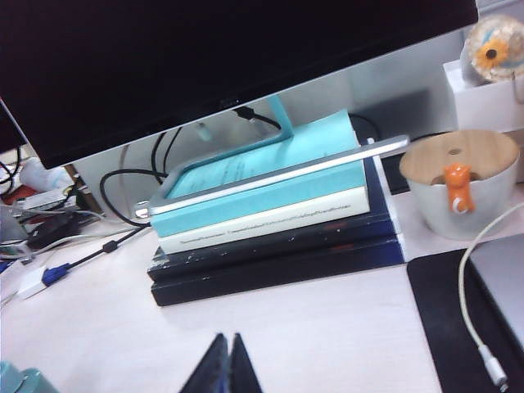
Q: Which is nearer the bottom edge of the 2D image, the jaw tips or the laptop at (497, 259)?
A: The jaw tips.
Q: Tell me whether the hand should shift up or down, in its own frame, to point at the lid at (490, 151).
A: Down.
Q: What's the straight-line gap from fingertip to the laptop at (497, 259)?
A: 0.295 meters.
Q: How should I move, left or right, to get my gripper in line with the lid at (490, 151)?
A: Right.
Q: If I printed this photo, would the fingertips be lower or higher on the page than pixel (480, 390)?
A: Higher.
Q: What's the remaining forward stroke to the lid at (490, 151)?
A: 0.262 meters.
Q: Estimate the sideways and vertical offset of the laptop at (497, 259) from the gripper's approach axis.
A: Right: 0.197 meters, down: 0.127 meters.
